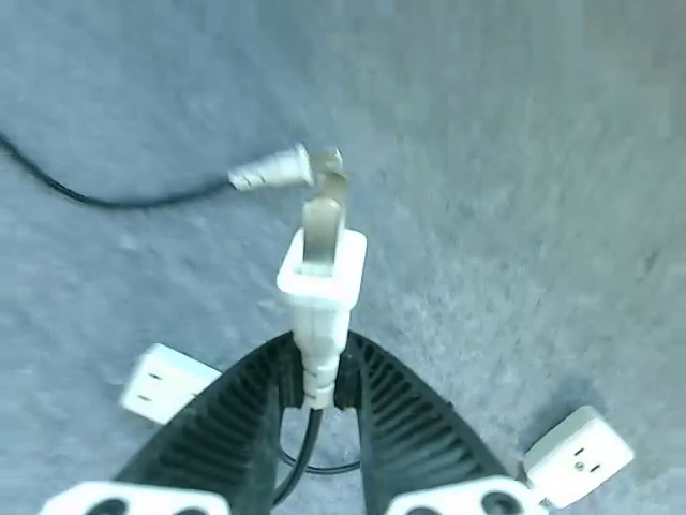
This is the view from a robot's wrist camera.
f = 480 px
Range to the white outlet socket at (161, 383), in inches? 9.1 in
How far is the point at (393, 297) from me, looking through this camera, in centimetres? 24.9 cm
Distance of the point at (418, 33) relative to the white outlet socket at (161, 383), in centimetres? 20.8 cm
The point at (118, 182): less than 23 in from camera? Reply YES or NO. YES
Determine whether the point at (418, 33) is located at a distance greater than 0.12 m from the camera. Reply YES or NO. YES
